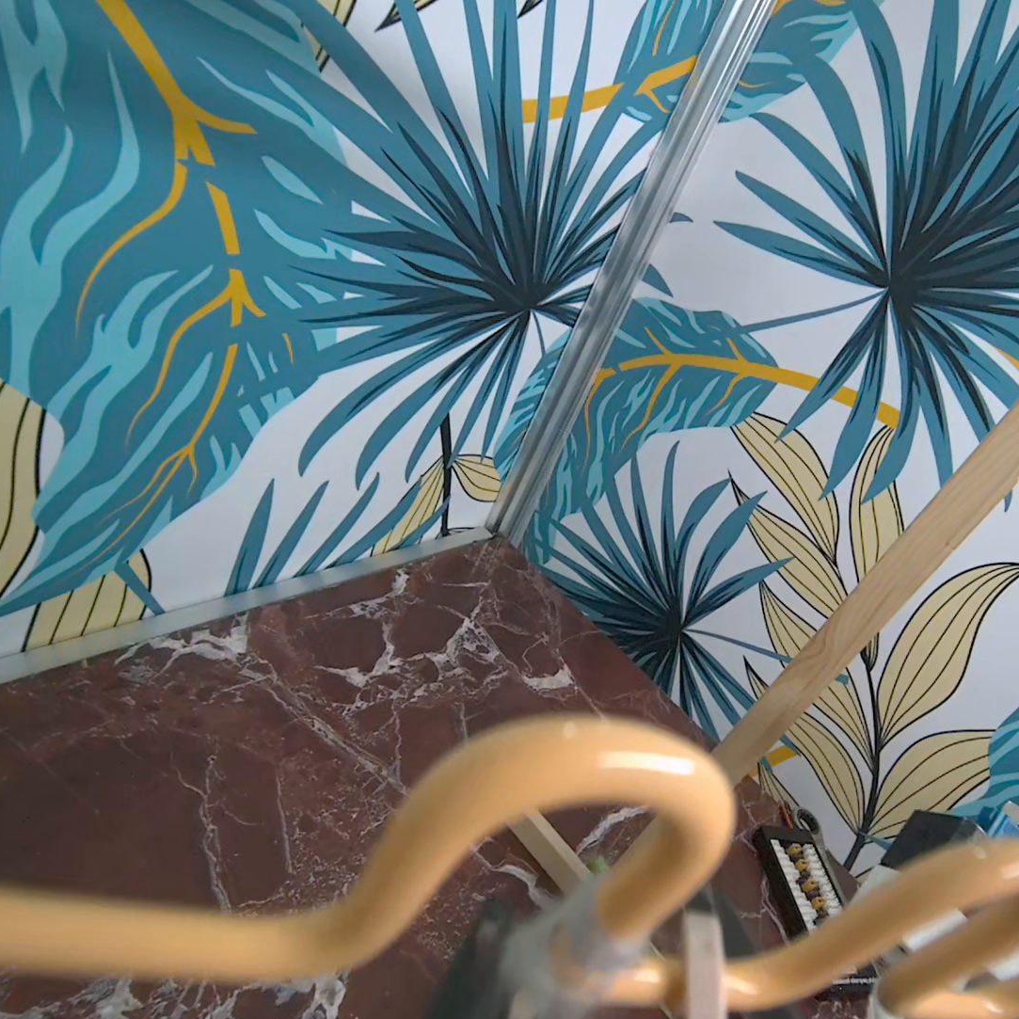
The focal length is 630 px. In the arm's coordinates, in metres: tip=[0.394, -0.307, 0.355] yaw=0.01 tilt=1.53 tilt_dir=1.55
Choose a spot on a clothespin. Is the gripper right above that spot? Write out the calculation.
Clothespin: at (704, 996)
Spot straight below the gripper: below the picture
Offset right in the picture ≈ 0.003 m
Offset up in the picture ≈ -0.017 m (measured parallel to the ground, though from here the point appears above the landing spot)
Picture right, in the arm's axes = (cos(yaw), sin(yaw)) = (cos(0.01), sin(0.01)) = (1.000, 0.010)
Picture up, in the arm's axes = (-sin(yaw), cos(yaw)) = (-0.010, 1.000)
Move = offset right × picture right + offset up × picture up = 0.003 × (1.000, 0.010) + (-0.017) × (-0.010, 1.000) = (0.003, -0.017) m
Goal = tip + move = (0.394, -0.307) + (0.003, -0.017) = (0.397, -0.324) m
Distance to move = √(0.003² + (-0.017)²) = 0.017 m
Lined up (within 0.02 m)? 0.017 < 0.02, so yes
